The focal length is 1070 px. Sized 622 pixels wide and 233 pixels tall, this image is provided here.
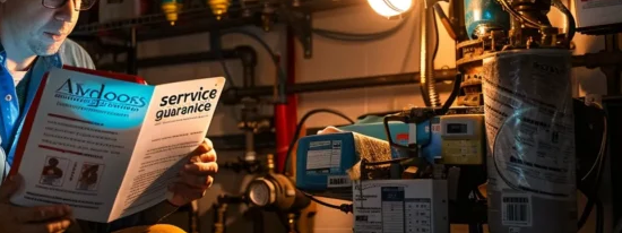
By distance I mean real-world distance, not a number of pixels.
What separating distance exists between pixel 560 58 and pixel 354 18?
1017mm

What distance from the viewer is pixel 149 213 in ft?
7.14

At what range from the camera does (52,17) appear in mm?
2083

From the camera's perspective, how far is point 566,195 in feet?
7.00

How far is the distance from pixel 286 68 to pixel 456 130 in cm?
107

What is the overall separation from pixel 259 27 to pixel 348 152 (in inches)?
41.8

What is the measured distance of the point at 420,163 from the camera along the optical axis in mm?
2132

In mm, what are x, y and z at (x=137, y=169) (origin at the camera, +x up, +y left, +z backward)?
(-89, 293, -1794)

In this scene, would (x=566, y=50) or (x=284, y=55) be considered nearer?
(x=566, y=50)

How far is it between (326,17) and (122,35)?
772 mm

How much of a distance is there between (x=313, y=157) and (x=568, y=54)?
587 mm

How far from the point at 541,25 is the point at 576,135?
0.78 feet

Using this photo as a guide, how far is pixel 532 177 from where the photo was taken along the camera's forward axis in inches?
82.7

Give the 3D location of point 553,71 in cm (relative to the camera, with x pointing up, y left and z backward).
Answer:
(9, -47, -213)

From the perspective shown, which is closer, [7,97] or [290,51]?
[7,97]

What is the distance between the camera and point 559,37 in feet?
7.51

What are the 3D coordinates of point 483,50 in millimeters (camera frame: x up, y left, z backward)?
(146, -376, -2393)

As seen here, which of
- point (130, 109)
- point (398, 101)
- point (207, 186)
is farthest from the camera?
point (398, 101)

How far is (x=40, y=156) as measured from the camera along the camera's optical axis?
1658 millimetres

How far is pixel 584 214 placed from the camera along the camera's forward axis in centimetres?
242

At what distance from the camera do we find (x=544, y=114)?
212 centimetres

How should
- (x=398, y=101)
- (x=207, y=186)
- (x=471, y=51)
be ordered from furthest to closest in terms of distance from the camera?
1. (x=398, y=101)
2. (x=471, y=51)
3. (x=207, y=186)

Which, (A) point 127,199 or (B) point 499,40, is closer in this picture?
(A) point 127,199
